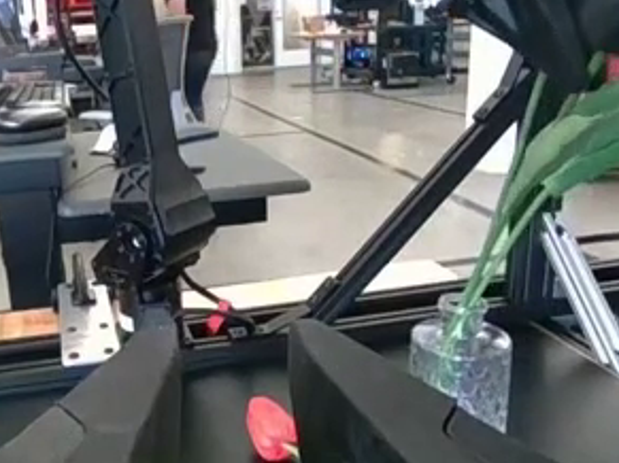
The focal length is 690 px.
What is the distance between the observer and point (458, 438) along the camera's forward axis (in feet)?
0.234

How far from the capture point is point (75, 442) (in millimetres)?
62

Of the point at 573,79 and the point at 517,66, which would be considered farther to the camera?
the point at 517,66

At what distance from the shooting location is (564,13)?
32.8 cm

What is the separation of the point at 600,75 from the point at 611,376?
0.344 metres

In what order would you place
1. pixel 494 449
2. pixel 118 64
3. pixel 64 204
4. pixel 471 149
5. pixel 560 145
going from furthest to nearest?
pixel 64 204, pixel 471 149, pixel 118 64, pixel 560 145, pixel 494 449

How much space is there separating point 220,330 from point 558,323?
31.5cm

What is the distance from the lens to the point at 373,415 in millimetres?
76

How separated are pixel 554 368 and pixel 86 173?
0.712 meters

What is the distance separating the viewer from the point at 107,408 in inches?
2.77

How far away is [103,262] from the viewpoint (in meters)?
0.570

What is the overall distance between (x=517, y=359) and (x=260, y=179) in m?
0.475

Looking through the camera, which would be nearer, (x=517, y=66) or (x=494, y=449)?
(x=494, y=449)

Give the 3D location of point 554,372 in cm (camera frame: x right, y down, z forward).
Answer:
(19.4, 11.5, 61.1)

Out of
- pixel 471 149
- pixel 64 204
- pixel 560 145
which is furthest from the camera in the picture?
pixel 64 204

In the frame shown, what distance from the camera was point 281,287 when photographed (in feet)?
2.527

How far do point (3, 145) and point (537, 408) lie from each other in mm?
689

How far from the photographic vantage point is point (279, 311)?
676mm

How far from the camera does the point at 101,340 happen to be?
1.958 ft

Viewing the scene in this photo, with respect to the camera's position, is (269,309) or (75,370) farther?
(269,309)

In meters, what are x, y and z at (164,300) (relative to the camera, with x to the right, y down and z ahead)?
(-0.125, 0.059, 0.580)

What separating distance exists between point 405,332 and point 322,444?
57.8cm

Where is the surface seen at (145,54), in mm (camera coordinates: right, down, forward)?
(-130, -141, 531)
